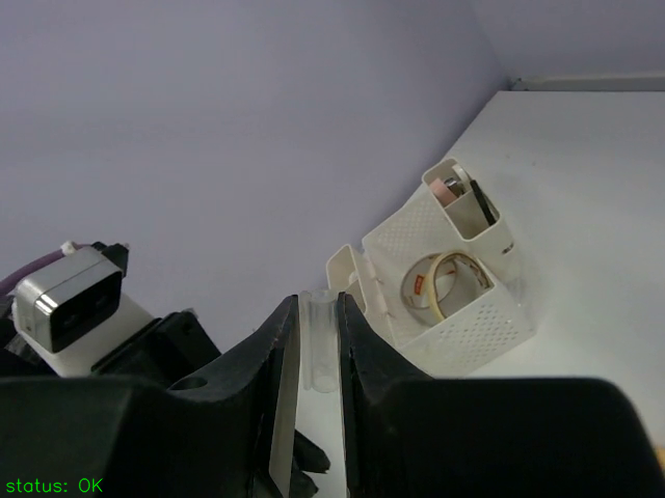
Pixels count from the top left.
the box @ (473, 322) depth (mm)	409
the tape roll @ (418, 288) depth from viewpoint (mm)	564
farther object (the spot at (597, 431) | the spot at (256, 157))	spot at (256, 157)
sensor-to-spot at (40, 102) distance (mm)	490
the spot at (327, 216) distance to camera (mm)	703
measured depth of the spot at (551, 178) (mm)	541
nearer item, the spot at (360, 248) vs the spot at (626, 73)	spot at (626, 73)
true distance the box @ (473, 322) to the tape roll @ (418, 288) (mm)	158
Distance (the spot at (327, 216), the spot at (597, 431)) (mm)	677
